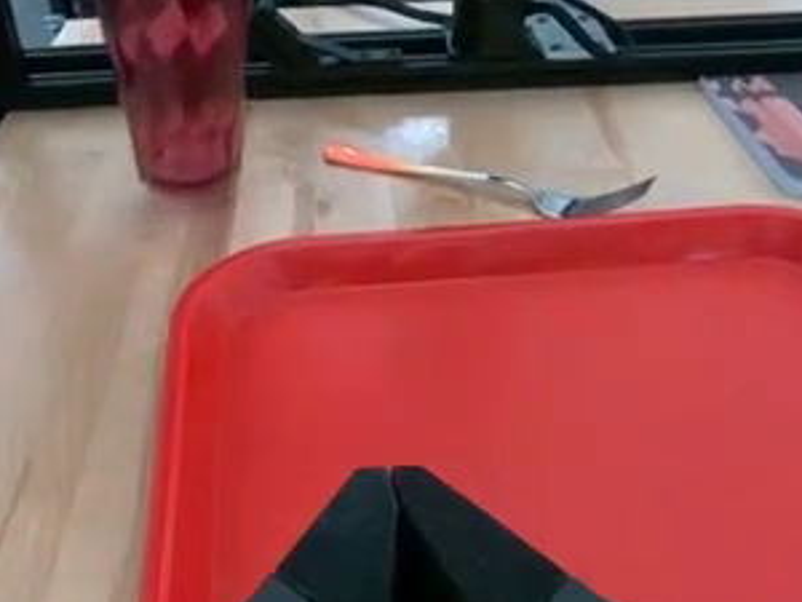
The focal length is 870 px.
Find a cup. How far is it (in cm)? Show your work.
Pixel: (175, 14)
Edge pixels: (105, 28), (247, 28)
Apparent size = 247 − 105 = 142 px
Real size ≈ 7.4 cm
Depth = focal length × real size ÷ apparent size = 870 × 7.4 ÷ 142 = 45.3 cm
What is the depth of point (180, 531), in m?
0.300
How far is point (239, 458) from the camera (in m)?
0.352
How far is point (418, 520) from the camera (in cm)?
8.7
